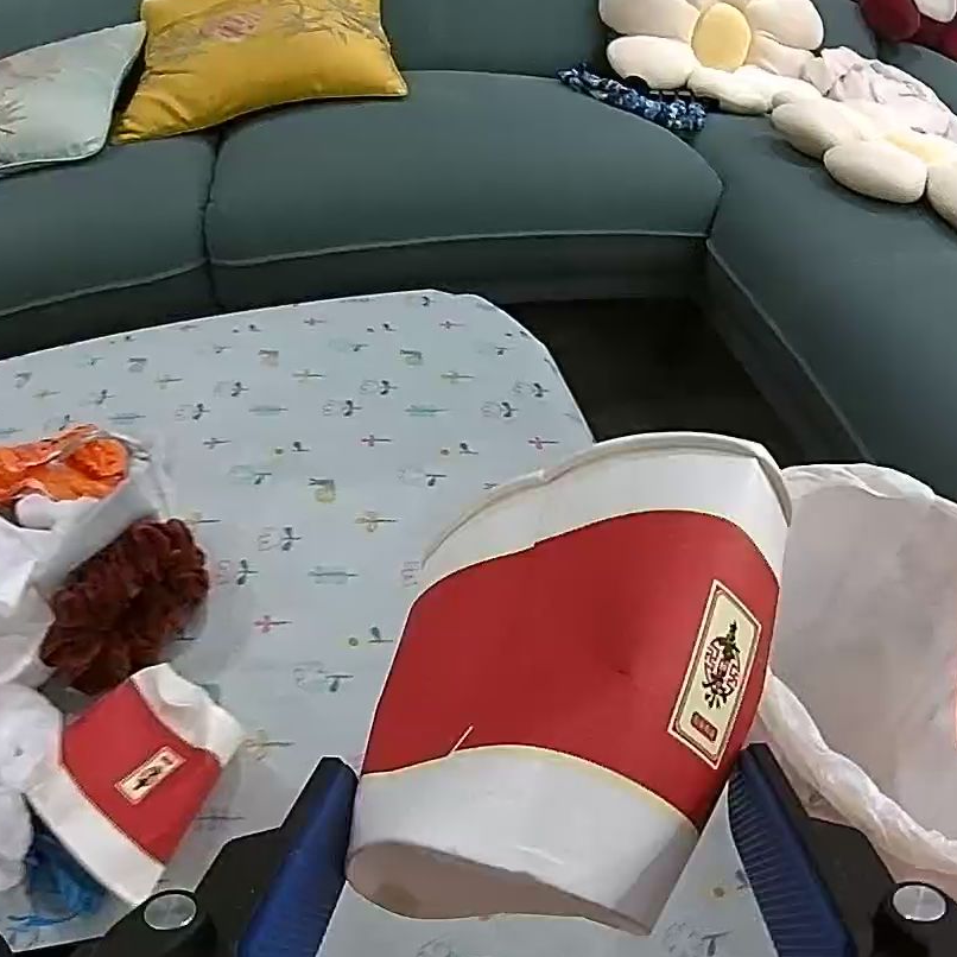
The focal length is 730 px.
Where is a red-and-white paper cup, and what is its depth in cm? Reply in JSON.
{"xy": [572, 669], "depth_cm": 10.8}
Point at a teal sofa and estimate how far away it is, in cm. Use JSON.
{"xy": [418, 194], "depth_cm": 79.8}
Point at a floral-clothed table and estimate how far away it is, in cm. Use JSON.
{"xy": [323, 419], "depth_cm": 42.0}
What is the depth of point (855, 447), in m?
0.72
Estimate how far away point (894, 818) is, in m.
0.27
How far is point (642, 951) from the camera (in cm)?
26.0
